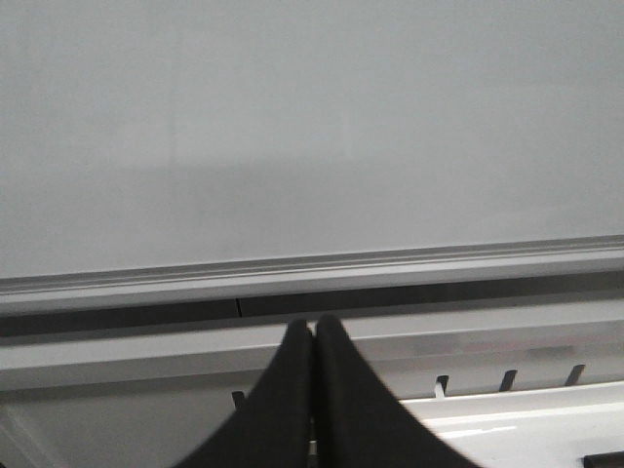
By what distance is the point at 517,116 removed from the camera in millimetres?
210

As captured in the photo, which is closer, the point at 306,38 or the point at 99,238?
the point at 306,38

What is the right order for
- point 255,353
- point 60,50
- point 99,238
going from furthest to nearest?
point 255,353 > point 99,238 > point 60,50

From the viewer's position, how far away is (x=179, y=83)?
0.173m

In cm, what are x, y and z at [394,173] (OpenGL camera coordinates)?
(3.6, 2.3, -21.8)

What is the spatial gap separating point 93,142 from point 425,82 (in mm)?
131

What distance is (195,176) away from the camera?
196mm

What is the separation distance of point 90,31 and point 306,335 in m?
0.127

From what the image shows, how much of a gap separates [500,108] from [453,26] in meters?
0.044

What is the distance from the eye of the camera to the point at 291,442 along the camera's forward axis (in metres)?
0.066

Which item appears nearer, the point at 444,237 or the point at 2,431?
the point at 444,237

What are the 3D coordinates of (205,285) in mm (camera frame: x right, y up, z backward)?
(-53, -29, -229)

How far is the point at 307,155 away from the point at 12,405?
228mm

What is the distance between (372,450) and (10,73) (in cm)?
16.7

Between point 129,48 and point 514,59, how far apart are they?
5.77 inches

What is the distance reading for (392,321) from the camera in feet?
0.838

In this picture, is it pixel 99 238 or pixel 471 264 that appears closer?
pixel 99 238

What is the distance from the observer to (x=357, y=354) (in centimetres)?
9.4

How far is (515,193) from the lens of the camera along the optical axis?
237 mm

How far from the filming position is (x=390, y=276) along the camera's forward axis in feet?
0.788

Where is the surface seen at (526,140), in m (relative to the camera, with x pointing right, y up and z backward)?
(0.095, 0.038, -0.218)

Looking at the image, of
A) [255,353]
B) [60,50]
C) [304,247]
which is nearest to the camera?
[60,50]

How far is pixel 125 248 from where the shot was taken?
213mm
